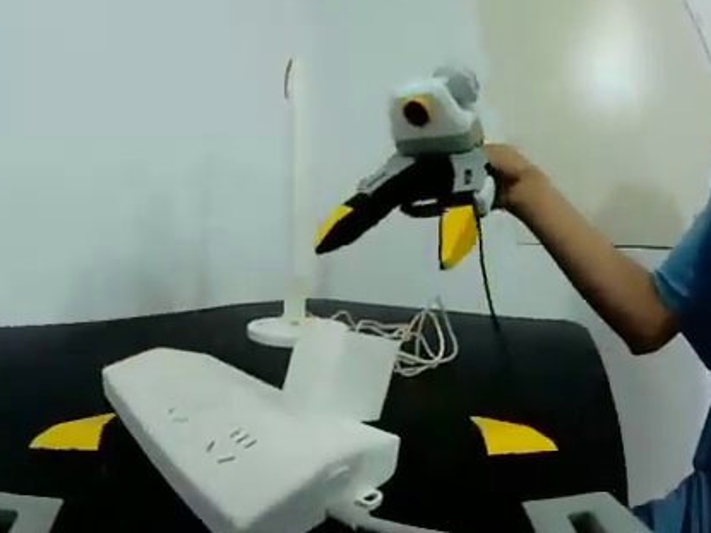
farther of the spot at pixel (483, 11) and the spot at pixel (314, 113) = The spot at pixel (314, 113).
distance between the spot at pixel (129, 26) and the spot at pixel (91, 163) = 29.2 cm.
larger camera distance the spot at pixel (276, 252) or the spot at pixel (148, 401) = The spot at pixel (276, 252).
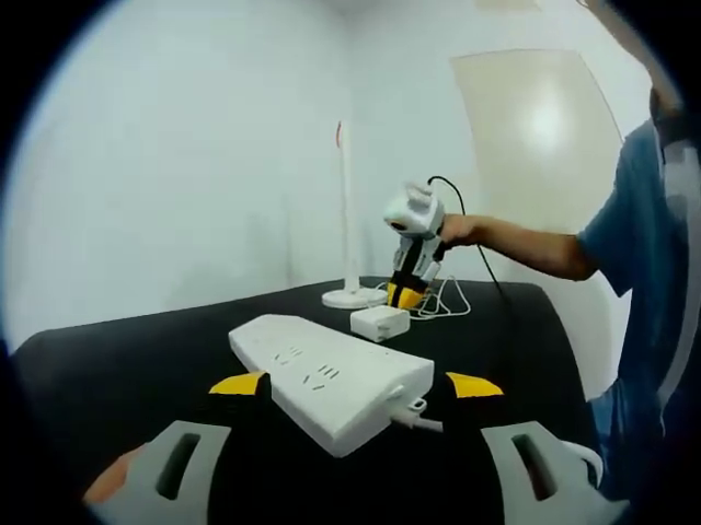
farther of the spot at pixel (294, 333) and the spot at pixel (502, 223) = The spot at pixel (502, 223).
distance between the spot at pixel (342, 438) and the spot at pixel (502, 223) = 36.8 cm.
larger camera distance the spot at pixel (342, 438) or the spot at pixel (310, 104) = The spot at pixel (310, 104).
